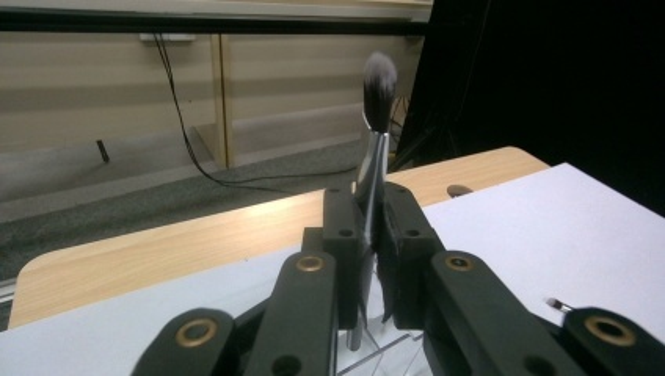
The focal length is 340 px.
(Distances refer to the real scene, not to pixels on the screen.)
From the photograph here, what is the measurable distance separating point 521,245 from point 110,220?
4.570 feet

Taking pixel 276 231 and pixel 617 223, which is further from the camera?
pixel 617 223

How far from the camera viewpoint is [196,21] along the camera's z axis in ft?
2.72

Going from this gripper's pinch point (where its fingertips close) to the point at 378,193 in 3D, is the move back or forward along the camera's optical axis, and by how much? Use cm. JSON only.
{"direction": "back", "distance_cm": 2.2}

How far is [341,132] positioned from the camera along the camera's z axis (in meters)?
2.08

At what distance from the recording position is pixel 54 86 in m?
1.06

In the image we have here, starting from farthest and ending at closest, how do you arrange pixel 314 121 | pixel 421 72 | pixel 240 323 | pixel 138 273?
pixel 314 121 → pixel 421 72 → pixel 138 273 → pixel 240 323

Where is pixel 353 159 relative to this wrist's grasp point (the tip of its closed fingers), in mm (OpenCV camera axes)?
(101, -167, 1753)

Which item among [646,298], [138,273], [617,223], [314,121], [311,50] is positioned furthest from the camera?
[314,121]

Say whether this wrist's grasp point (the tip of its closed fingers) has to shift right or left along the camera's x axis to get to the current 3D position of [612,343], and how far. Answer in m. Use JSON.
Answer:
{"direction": "right", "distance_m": 0.035}

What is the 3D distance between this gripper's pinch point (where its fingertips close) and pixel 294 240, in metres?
0.30

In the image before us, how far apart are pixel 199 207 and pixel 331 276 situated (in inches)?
57.28

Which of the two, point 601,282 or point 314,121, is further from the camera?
point 314,121

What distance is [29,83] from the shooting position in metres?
1.02

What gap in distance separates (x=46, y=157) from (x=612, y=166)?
7.165 feet

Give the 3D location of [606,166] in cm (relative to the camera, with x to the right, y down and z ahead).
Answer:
(84.1, -6.6, 104.1)

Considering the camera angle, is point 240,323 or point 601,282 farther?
point 601,282

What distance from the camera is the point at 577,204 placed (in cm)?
51.8

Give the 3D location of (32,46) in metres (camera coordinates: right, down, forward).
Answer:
(-0.871, -0.411, 0.979)

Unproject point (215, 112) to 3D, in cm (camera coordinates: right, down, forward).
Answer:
(-48.6, -31.5, 140.3)

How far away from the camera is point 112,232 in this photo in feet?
4.11

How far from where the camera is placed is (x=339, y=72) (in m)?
1.64

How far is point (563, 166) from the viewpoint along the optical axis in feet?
1.99

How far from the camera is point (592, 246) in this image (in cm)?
44.1

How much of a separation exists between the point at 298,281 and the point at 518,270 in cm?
39.7

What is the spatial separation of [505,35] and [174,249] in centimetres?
134.7

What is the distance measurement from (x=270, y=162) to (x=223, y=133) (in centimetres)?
31.0
